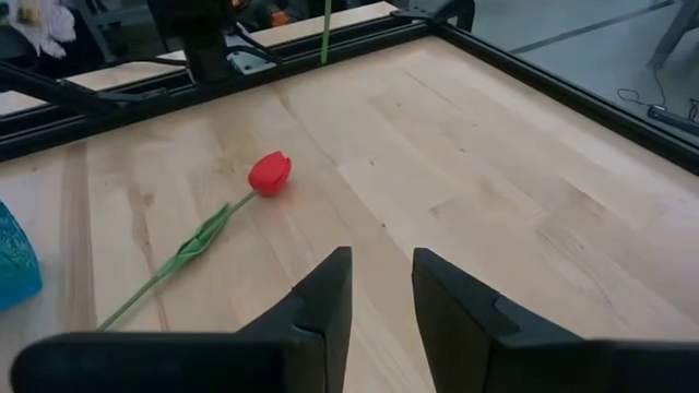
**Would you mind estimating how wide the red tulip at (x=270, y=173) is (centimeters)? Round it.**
About 5 cm

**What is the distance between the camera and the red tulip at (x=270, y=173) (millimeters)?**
About 334 mm

